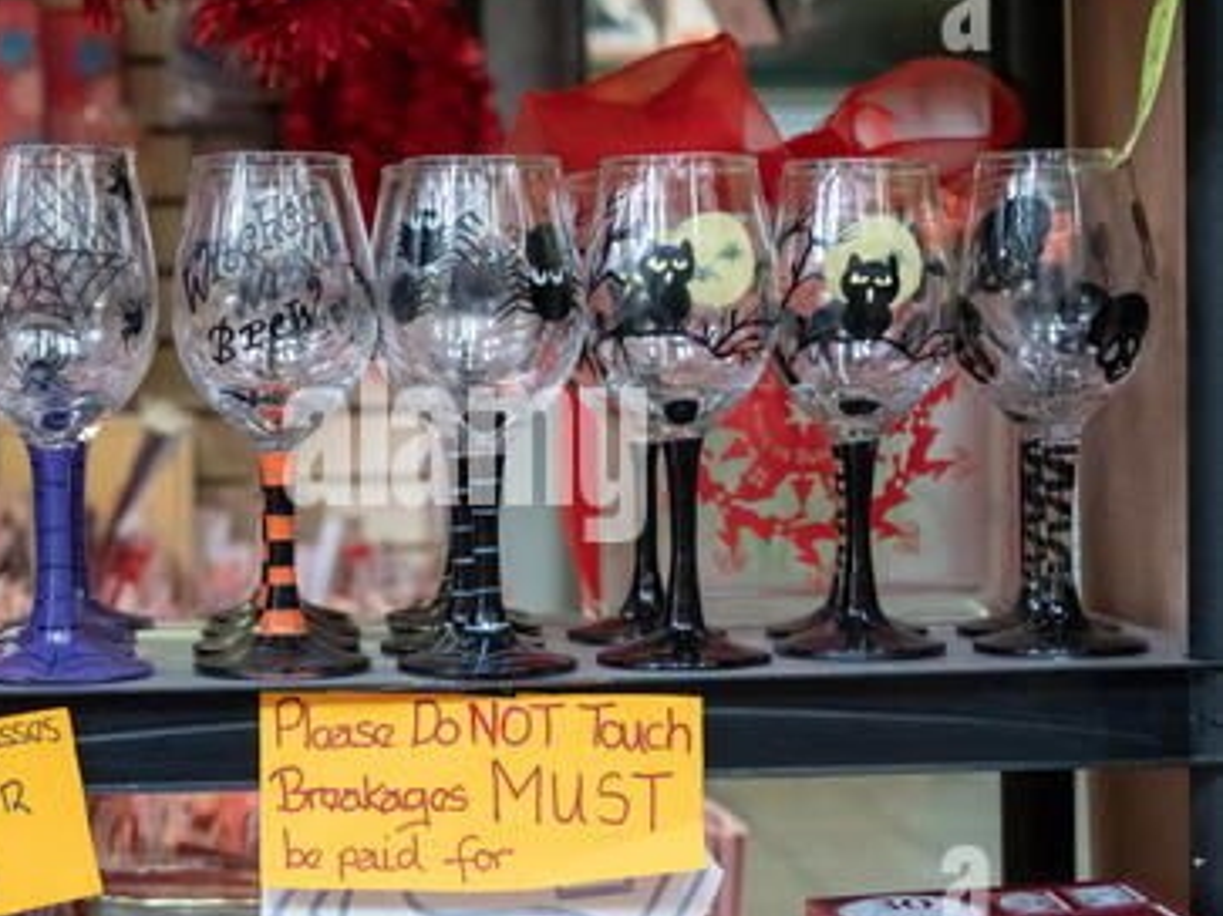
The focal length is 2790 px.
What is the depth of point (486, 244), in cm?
105.8
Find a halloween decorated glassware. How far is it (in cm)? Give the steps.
Pixel: (55, 362)
Opposite edges: (55, 146), (55, 678)
Size in pixels = 678 − 146 = 532 px
True size ≈ 20.3 cm
Depth = focal length × true size ÷ size in pixels = 2790 × 20.3 ÷ 532 = 106.5 cm
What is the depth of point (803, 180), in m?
1.106
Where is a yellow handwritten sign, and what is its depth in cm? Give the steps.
Pixel: (476, 789)
Opposite edges: (261, 793), (699, 786)
Size in pixels = √((699 − 261)² + (793 − 786)²) = 438 px
True size ≈ 16.9 cm
Depth = focal length × true size ÷ size in pixels = 2790 × 16.9 ÷ 438 = 107.7 cm
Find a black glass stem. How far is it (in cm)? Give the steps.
Pixel: (480, 594)
Opposite edges: (483, 678), (493, 419)
Size in pixels = √((493 − 483)² + (678 − 419)²) = 259 px
True size ≈ 10.1 cm
Depth = focal length × true size ÷ size in pixels = 2790 × 10.1 ÷ 259 = 108.8 cm
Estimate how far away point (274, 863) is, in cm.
108.4
